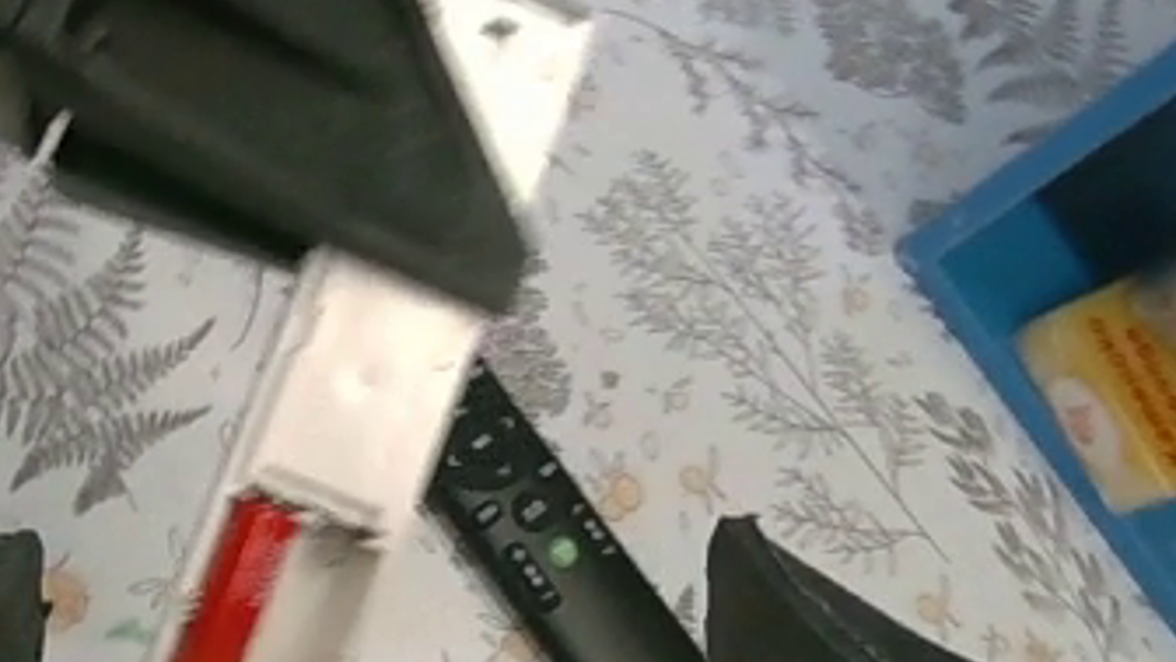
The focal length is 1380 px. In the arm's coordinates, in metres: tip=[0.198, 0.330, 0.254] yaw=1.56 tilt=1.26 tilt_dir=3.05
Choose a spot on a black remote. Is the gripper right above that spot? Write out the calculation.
Black remote: at (505, 495)
Where the gripper would land: (285, 657)
Error right in the picture ≈ 0.091 m
Error up in the picture ≈ 0.081 m
Picture right, in the arm's axes = (cos(yaw), sin(yaw)) = (cos(1.56), sin(1.56)) = (0.011, 1.000)
Picture up, in the arm's axes = (-sin(yaw), cos(yaw)) = (-1.000, 0.011)
Move = error right × picture right + error up × picture up = 0.091 × (0.011, 1.000) + 0.081 × (-1.000, 0.011) = (-0.080, 0.092) m
New position = tip + move = (0.198, 0.330) + (-0.080, 0.092) = (0.118, 0.422) m
Distance to move = √((-0.080)² + 0.092²) = 0.122 m
Lined up (within 0.02 m)? 0.122 ≥ 0.02, so no
